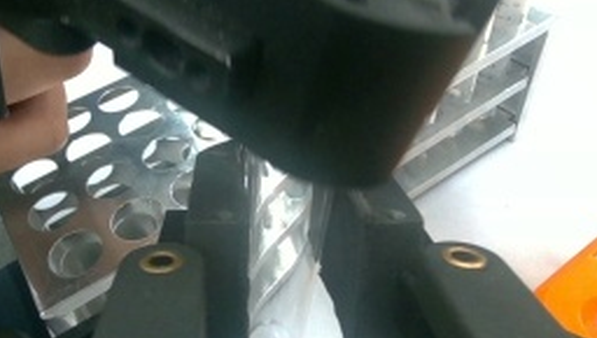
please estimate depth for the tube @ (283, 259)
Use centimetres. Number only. 9.0
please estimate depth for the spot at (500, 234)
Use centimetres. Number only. 24.5
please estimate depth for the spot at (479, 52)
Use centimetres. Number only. 22.3
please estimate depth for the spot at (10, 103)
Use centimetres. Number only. 13.4
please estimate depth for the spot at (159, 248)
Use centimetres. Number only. 7.2
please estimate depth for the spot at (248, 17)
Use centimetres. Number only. 5.4
